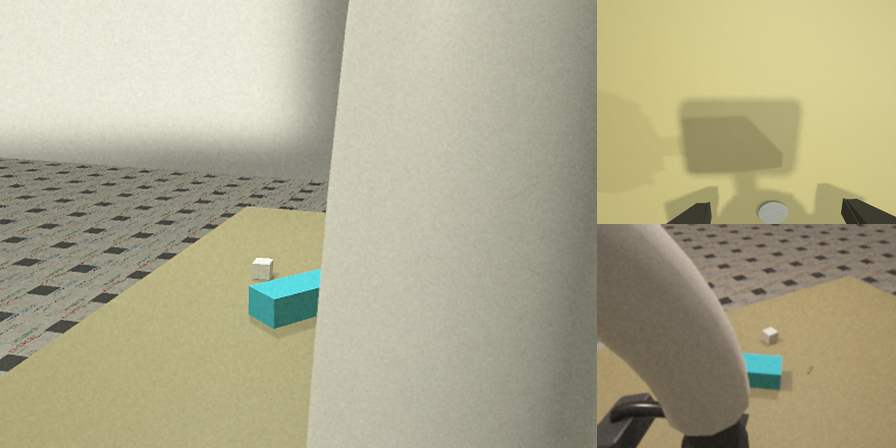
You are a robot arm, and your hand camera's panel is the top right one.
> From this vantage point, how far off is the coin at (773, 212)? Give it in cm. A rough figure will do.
14
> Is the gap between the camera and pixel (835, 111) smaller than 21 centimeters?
yes
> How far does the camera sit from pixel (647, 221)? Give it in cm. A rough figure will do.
15
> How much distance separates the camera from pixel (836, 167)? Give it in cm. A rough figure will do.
13
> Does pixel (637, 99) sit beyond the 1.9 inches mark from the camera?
yes
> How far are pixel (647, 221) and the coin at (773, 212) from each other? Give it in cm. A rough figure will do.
9
